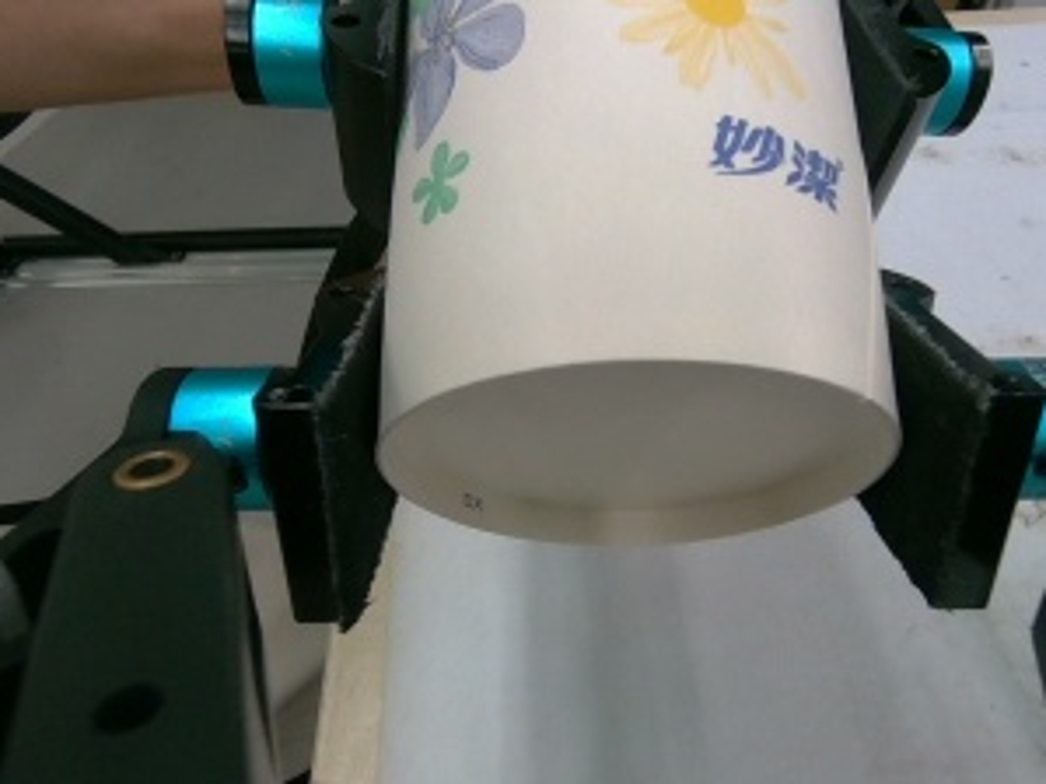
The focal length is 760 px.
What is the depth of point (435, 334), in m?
0.072
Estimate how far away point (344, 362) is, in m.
0.081
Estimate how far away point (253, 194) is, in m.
1.656
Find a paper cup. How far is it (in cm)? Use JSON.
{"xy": [634, 369], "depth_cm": 6.6}
